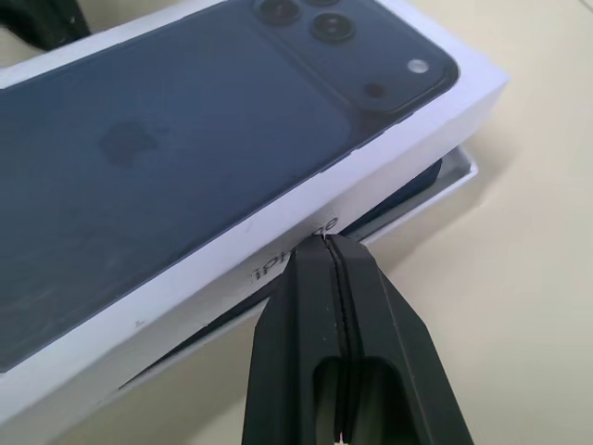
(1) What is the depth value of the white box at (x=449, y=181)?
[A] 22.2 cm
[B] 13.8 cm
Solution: B
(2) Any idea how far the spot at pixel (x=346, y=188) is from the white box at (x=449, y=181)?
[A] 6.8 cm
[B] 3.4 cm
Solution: A
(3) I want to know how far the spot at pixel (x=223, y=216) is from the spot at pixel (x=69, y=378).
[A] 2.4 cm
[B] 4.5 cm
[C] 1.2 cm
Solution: B
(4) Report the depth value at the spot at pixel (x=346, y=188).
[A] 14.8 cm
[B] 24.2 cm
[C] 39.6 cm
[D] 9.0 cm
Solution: D
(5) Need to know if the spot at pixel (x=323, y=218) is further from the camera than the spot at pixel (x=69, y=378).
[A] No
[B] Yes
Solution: B
